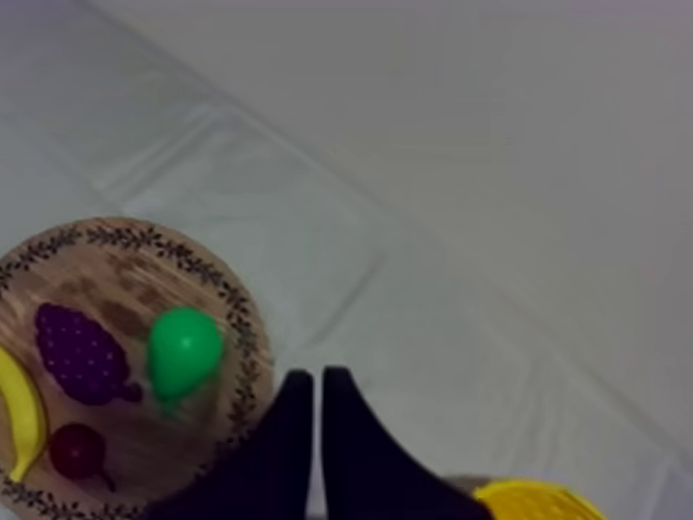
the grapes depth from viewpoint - 389 mm
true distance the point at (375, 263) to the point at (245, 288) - 140 mm
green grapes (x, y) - Not found
